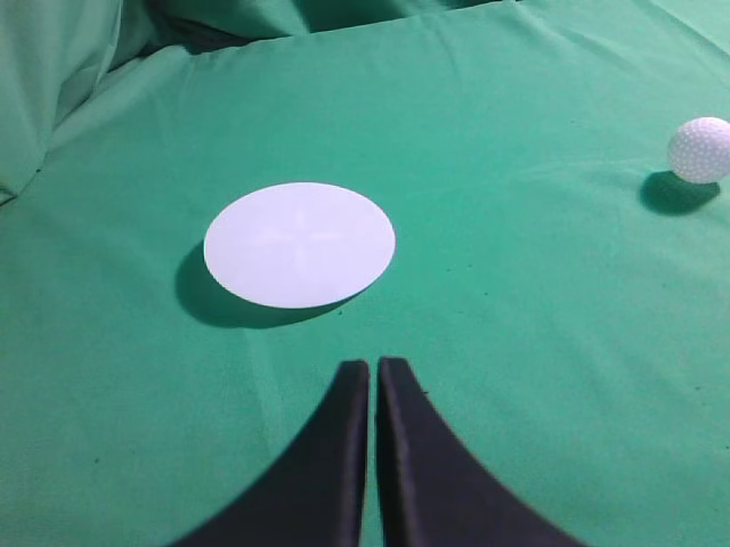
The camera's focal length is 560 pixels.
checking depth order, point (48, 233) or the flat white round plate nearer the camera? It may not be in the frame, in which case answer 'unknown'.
the flat white round plate
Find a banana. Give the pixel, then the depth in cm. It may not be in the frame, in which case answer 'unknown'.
unknown
